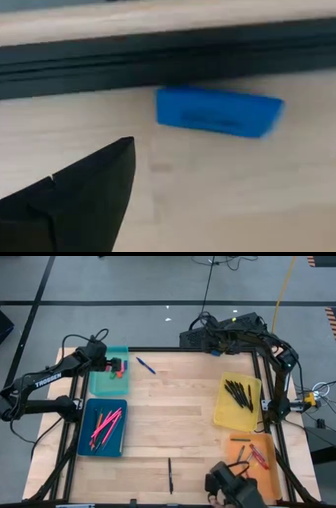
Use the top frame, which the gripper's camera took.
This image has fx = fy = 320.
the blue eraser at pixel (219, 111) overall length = 5 centimetres.
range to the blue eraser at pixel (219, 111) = 13 centimetres.
